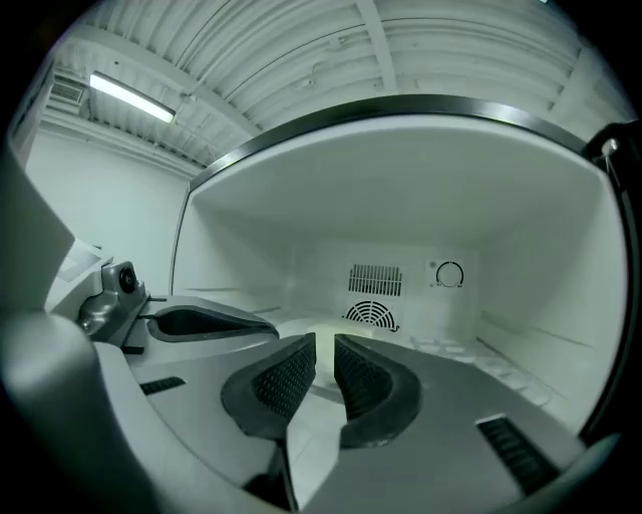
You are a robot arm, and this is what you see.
[request] What's the z-distance of pixel (404, 282) from the camera? I need it in cm. Return JSON.
[reply] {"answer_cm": 23.6}
[request] Can you estimate how far pixel (404, 282) is from pixel (233, 274)? I need it in cm. Return JSON.
[reply] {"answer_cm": 27.8}
[request] I need the actual distance from pixel (391, 312) to pixel (257, 124), not the on-screen one. I need it in cm. Return JSON.
[reply] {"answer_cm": 427.3}
[request] Depth reading at pixel (402, 294)? I need it in cm. Return JSON.
[reply] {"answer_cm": 23.5}
[request] Which is at a greater distance from the camera, pixel (389, 246) or pixel (233, 274)? Return JSON.
[reply] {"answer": "pixel (389, 246)"}
[request] Checking: how far is pixel (389, 246) from pixel (402, 294)? I need it in cm. Return JSON.
[reply] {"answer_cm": 8.7}
[request] From this vantage point, how far off is pixel (257, 124)? I need it in cm. Return JSON.
[reply] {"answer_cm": 264.1}
